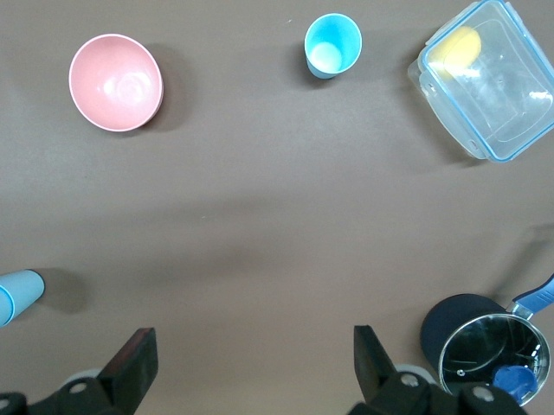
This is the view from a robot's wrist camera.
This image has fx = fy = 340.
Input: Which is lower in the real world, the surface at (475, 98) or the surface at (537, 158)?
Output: surface at (537, 158)
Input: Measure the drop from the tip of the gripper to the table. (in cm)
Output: 40.2
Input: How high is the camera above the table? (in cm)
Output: 55.3
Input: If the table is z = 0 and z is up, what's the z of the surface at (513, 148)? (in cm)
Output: 4.9
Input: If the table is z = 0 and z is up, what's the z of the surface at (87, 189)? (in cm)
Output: 0.0
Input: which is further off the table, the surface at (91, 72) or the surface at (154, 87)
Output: surface at (91, 72)
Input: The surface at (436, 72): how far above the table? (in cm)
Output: 4.8
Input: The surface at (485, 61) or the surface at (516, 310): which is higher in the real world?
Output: surface at (516, 310)
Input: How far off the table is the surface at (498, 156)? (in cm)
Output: 5.1
